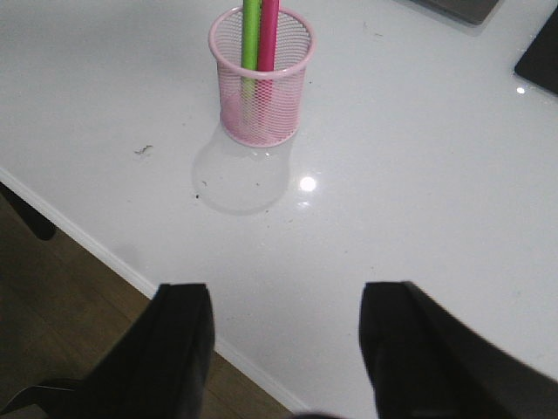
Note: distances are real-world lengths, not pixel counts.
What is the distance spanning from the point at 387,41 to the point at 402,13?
58mm

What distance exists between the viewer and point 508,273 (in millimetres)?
373

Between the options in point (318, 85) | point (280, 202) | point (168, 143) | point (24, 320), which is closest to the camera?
point (280, 202)

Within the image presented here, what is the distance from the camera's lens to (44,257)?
3.780 ft

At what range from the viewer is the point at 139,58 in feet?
1.572

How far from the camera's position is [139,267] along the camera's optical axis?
1.170 feet

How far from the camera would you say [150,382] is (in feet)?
0.261

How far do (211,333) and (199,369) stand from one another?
16 millimetres

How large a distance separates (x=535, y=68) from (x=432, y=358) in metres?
0.528

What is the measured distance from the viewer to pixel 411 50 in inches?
20.09

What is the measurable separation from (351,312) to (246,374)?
0.096 m

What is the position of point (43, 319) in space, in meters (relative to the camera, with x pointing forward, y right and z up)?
(1.073, -0.577, -0.296)

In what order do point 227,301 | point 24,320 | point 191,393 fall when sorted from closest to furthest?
point 191,393 → point 227,301 → point 24,320

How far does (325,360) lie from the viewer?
0.328 m

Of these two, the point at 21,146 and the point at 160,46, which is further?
the point at 160,46

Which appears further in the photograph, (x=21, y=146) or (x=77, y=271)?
(x=77, y=271)

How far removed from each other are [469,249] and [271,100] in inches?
8.57

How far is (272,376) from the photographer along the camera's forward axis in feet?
1.051

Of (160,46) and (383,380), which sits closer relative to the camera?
(383,380)

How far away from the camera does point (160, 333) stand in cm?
9.2

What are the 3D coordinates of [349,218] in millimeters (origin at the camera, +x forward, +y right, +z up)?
(391, 67, -18)

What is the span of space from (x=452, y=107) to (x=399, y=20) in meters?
0.145

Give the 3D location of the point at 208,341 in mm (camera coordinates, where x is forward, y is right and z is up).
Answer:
(108, -17, -36)
